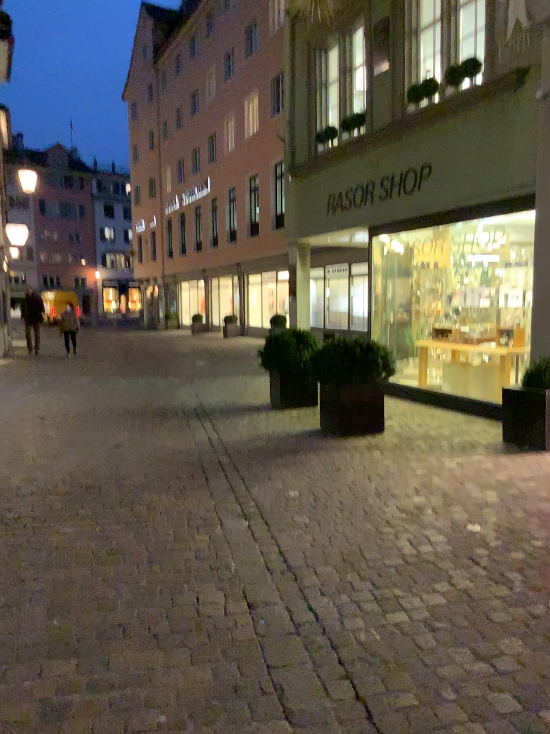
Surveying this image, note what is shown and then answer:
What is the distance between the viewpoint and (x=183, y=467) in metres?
4.77

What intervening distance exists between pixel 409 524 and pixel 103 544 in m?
1.72

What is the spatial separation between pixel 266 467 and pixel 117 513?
1405 mm

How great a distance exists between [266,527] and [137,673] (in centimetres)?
149

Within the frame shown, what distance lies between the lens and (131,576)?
285cm

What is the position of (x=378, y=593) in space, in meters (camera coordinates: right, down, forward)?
(0.47, 1.05, 2.71)

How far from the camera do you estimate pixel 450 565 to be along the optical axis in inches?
118

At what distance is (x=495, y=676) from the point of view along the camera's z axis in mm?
2105

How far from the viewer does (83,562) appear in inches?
118

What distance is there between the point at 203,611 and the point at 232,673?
0.45 meters

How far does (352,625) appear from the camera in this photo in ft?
8.05

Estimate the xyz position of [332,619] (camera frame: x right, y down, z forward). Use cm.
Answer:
(24, 107, 250)

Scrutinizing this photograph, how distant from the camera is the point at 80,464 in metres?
4.79

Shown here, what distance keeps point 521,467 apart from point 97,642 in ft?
11.5

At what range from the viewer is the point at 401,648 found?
7.52 ft

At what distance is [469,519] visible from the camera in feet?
11.8

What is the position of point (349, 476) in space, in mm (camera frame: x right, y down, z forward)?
(565, 873, 4531)
